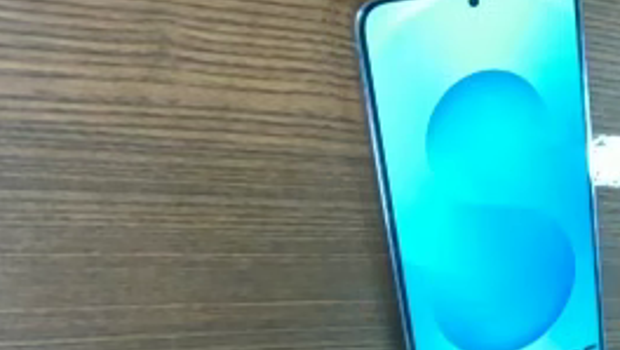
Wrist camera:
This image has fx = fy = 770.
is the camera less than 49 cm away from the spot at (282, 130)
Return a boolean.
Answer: true
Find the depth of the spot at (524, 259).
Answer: 23.5 cm
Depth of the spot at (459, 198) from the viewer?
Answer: 22.6 cm
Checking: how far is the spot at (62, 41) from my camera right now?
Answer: 20.0 cm
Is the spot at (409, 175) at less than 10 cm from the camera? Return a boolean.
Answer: false
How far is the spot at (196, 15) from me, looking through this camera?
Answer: 20.5 cm
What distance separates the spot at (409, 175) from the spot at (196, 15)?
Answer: 7.2 cm
